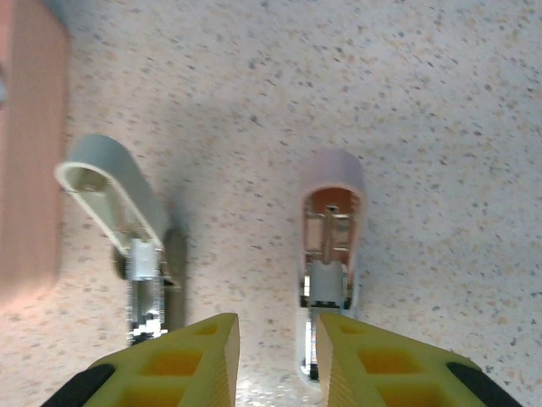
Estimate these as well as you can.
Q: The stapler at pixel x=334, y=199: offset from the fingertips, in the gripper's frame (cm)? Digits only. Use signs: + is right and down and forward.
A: +1.8, -2.7, +2.8
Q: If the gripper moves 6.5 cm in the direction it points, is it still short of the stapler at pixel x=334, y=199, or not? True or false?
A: False
